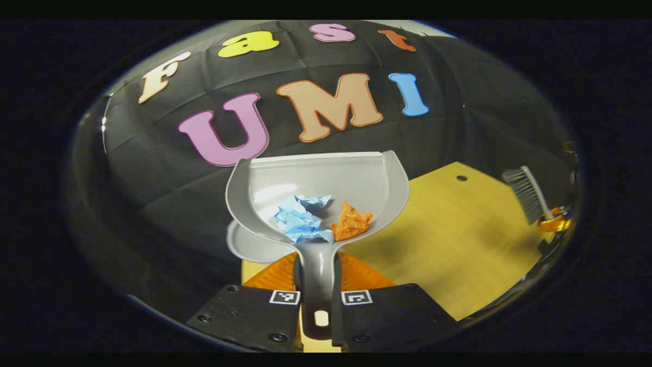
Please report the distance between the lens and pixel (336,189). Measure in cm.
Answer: Maybe 18.3 cm.
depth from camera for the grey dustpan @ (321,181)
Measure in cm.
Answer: Around 18.8 cm.
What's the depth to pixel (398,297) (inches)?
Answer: It's roughly 2.4 in from the lens.
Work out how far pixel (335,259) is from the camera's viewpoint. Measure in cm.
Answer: I'd say 11.0 cm.
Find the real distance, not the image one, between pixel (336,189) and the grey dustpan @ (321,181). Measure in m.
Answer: It's about 0.019 m.
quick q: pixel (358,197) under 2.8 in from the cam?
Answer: no
